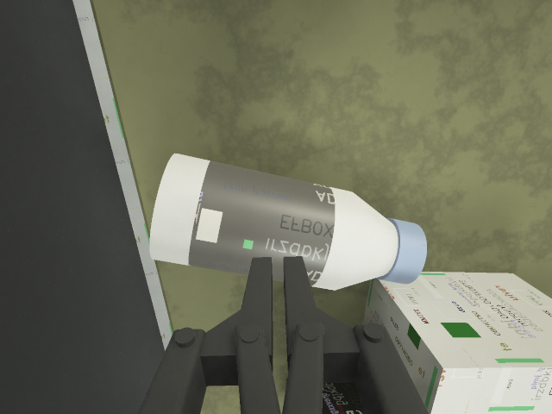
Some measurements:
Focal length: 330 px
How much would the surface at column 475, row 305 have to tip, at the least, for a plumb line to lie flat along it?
0 deg.
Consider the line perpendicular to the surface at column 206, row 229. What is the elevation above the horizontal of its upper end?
84 deg.
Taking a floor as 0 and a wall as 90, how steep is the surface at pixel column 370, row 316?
90 deg.
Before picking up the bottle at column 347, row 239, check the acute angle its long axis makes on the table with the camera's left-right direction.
14 deg.
